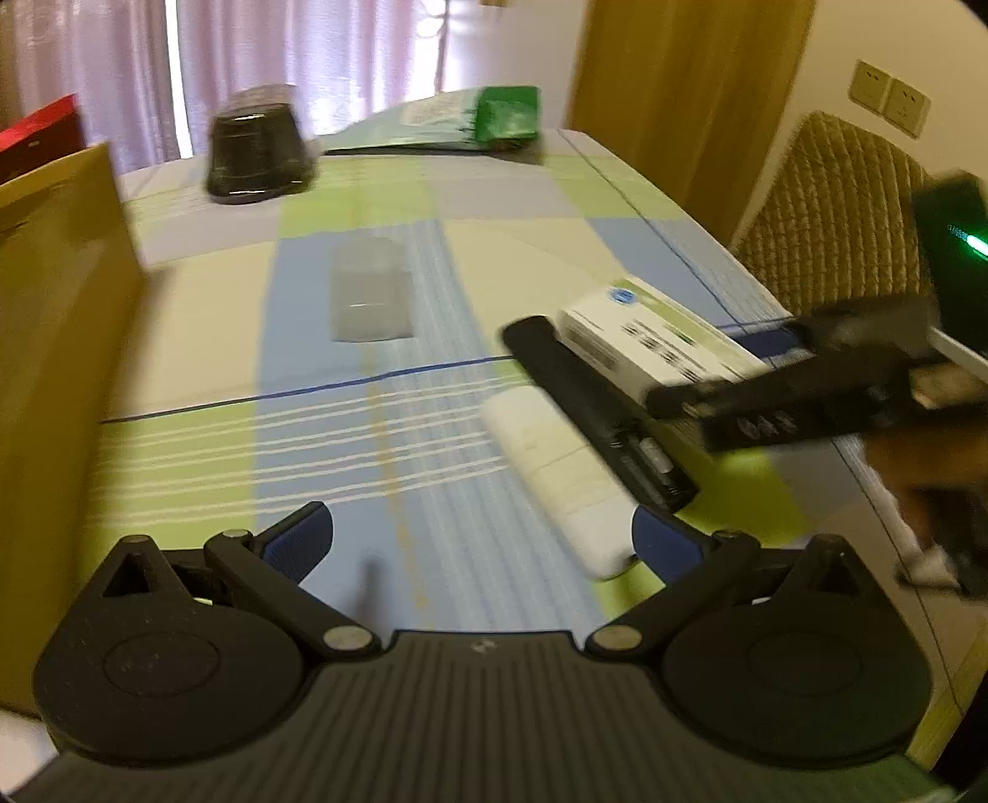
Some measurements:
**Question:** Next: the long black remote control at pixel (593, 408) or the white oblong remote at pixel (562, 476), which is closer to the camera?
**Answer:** The nearer one is the white oblong remote.

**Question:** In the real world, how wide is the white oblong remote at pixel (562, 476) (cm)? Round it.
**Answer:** Around 4cm, I'd say.

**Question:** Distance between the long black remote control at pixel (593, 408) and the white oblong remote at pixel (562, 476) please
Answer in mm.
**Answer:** Close to 50mm.

